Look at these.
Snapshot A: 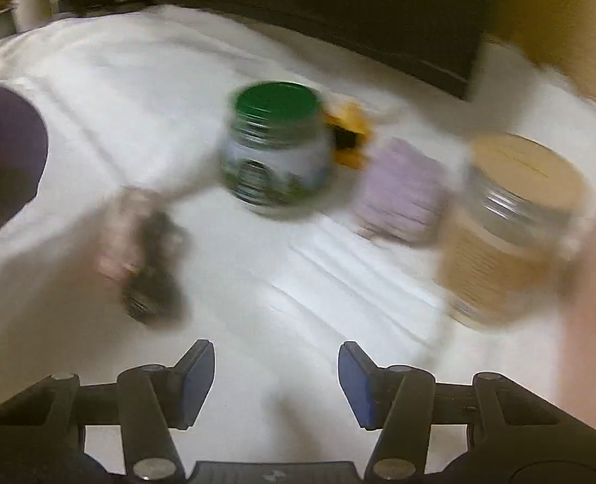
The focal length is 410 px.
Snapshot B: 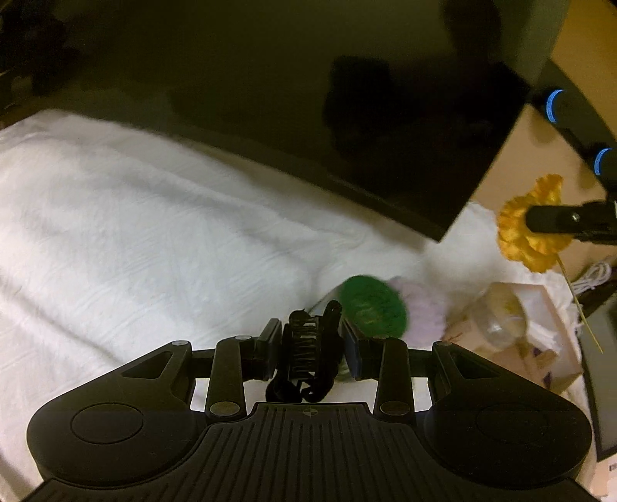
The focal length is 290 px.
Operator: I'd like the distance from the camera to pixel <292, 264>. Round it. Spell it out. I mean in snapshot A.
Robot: twenty-five centimetres
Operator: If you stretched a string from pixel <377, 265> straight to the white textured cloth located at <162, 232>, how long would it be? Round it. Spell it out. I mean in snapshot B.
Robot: twenty-six centimetres
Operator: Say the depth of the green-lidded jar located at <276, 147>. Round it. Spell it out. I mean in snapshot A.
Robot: twenty-seven centimetres
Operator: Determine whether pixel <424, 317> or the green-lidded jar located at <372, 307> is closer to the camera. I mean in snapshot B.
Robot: the green-lidded jar located at <372, 307>
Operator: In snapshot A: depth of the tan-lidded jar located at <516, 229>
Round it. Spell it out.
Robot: nineteen centimetres
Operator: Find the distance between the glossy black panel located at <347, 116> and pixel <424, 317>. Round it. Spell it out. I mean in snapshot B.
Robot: twenty-two centimetres
